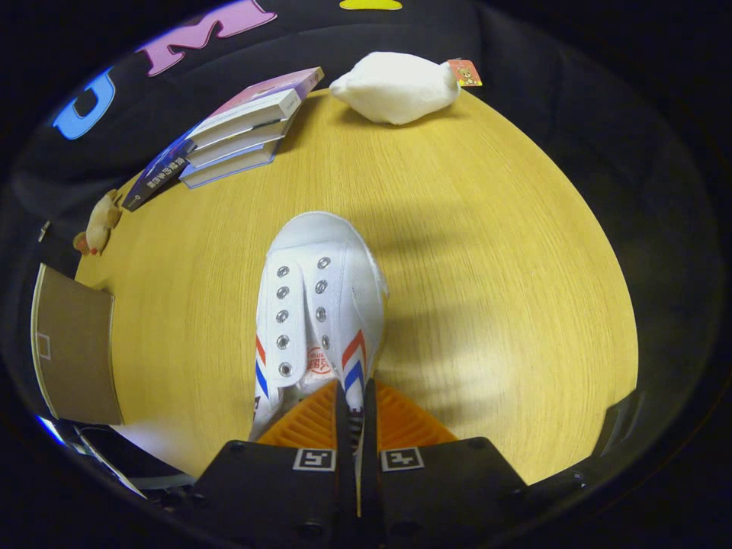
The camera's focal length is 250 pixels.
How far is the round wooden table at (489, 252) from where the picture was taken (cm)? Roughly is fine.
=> 19 cm or so.
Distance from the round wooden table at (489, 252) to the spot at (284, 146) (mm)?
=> It comes to 342 mm.
